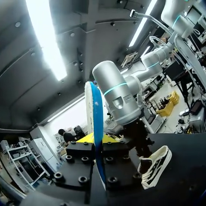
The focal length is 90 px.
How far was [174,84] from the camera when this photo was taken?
3.117m

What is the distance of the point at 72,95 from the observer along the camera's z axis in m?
4.592

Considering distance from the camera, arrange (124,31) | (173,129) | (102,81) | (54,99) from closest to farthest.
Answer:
(102,81), (173,129), (124,31), (54,99)

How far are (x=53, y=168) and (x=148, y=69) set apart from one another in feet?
14.174

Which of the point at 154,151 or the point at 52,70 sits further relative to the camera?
the point at 52,70

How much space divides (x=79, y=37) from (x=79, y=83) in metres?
2.903

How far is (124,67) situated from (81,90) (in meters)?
3.132

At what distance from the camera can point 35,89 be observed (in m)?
2.827

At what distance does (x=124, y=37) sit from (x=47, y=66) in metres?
3.668

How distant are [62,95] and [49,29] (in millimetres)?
3971

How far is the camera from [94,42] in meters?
2.864

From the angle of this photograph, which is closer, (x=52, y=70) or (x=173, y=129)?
(x=173, y=129)

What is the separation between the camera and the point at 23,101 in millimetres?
2681

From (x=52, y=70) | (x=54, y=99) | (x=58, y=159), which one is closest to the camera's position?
(x=52, y=70)

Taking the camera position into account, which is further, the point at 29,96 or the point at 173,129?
the point at 29,96

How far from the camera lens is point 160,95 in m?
3.945

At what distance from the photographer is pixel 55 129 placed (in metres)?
4.372

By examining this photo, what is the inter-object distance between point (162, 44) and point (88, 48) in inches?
93.98

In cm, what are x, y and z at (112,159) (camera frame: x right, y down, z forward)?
(0.8, 4.8, 6.6)

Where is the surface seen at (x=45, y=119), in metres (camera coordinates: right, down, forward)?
(-3.003, 0.896, 4.044)

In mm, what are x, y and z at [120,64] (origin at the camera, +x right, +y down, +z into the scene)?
(1130, -2407, 5212)

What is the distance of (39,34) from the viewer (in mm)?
773

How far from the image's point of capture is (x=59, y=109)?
14.139ft
